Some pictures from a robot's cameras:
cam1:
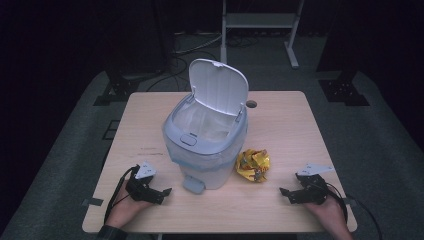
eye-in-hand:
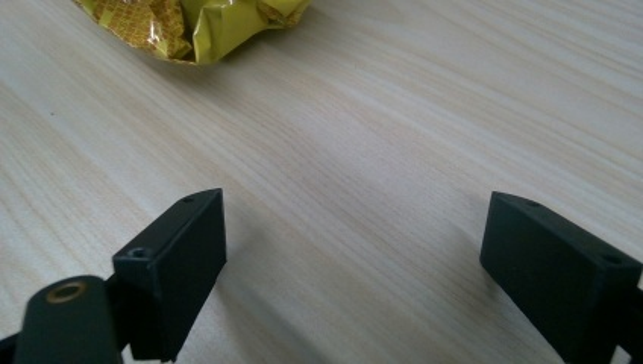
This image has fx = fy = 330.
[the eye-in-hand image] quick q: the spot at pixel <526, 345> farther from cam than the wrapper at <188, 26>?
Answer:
No
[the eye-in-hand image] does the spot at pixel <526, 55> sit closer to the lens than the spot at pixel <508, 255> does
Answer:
No
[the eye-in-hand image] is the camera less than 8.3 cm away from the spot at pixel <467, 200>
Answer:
No
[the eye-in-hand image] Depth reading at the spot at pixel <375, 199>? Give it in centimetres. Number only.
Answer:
11.1
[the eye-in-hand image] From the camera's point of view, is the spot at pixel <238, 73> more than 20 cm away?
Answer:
No
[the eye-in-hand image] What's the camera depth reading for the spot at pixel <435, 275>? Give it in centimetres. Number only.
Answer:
10.1
